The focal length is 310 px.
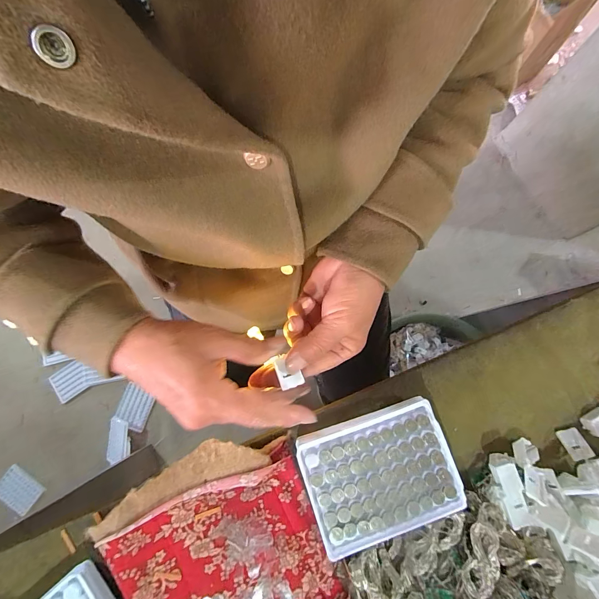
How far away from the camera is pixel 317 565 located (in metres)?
0.266

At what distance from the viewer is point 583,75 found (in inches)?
31.62

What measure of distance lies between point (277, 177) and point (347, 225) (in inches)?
3.44

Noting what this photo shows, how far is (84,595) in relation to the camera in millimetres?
255

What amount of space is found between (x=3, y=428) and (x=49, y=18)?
1251mm

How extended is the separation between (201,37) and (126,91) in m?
0.047

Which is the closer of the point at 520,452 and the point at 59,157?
the point at 59,157

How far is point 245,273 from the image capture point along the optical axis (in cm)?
35.2

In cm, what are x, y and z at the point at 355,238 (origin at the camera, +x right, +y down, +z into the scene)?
(4.7, -5.1, 26.6)

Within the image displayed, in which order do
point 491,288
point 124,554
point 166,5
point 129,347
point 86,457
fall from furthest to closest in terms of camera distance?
1. point 491,288
2. point 86,457
3. point 124,554
4. point 129,347
5. point 166,5

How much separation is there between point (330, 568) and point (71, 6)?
0.371 m

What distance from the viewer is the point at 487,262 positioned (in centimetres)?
107.7

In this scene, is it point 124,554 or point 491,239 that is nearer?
point 124,554

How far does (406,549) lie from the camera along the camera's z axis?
0.274m

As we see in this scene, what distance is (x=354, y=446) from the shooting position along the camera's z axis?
10.72 inches

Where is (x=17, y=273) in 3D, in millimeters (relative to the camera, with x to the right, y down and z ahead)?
(-203, -19, 226)

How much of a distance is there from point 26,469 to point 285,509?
1.059 meters

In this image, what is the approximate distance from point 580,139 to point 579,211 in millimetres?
213

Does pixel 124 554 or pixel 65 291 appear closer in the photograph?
pixel 65 291

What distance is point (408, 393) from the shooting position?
0.310 m

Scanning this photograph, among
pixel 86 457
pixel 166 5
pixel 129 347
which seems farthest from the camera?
pixel 86 457

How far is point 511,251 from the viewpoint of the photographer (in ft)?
3.558

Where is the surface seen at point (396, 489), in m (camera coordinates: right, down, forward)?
(0.083, 0.162, 0.269)
